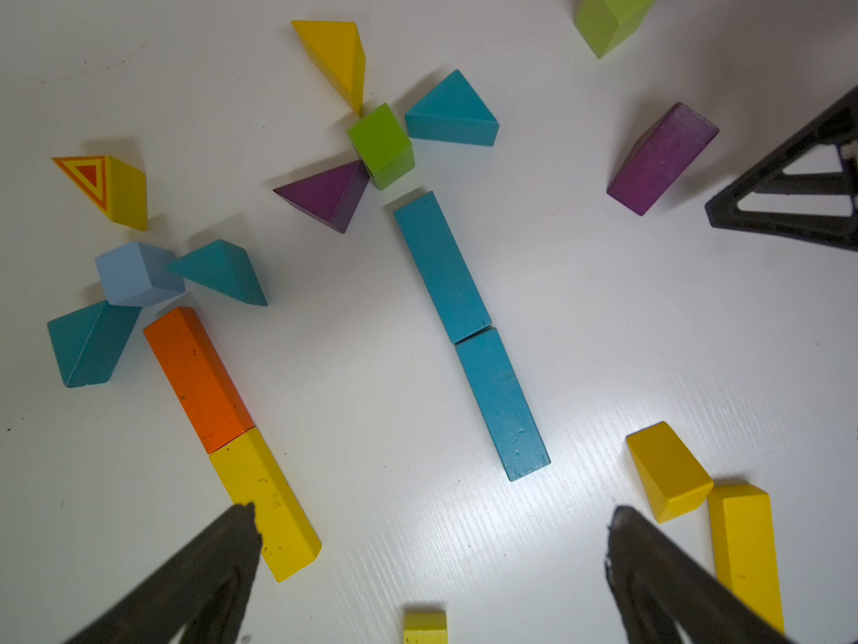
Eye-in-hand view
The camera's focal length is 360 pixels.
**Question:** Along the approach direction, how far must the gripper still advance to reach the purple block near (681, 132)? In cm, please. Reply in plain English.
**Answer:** The approach-axis offset between the TCP and the purple block near (681, 132) is 17.5 cm.

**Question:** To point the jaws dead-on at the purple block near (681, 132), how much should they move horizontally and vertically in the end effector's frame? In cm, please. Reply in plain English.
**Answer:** To line the gripper up with the purple block near (681, 132) in its own frame, it should move 14.8 cm right and 8.5 cm up.

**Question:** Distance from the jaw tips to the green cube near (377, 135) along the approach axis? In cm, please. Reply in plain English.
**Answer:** Ignoring sideways offset, the green cube near (377, 135) is ahead of the fingertips along the tool axis by 17.9 cm.

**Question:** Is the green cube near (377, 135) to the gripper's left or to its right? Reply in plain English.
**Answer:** With the gripper as reference, the green cube near (377, 135) sits to the left.

